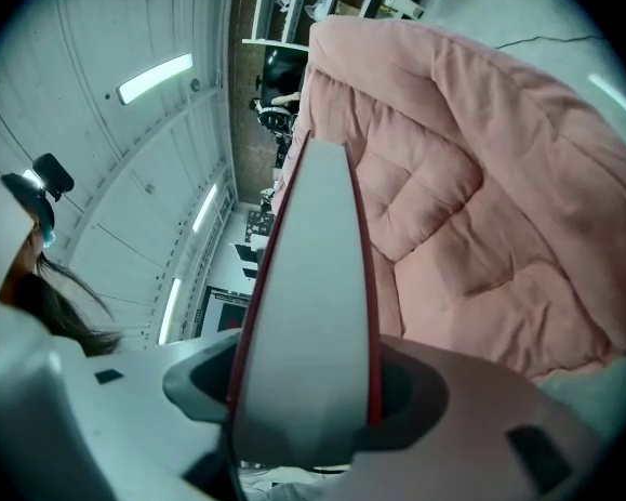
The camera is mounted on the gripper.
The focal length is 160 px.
the spot at pixel [211, 229] depth from viewpoint: 148.4 in.
depth at the spot at pixel [401, 312]: 14.9 in.
farther of the spot at pixel [368, 197] and the spot at pixel [254, 157]: The spot at pixel [254, 157].
measured depth of the spot at pixel [371, 232]: 18.7 in.
the spot at pixel [204, 240] observed depth: 138.2 in.
depth reading for the spot at pixel [344, 244]: 4.0 in.
d(the spot at pixel [344, 244], the spot at pixel [368, 197]): 15.2 in.
line length the spot at pixel [401, 312] to the spot at pixel [254, 157]: 170.7 in.
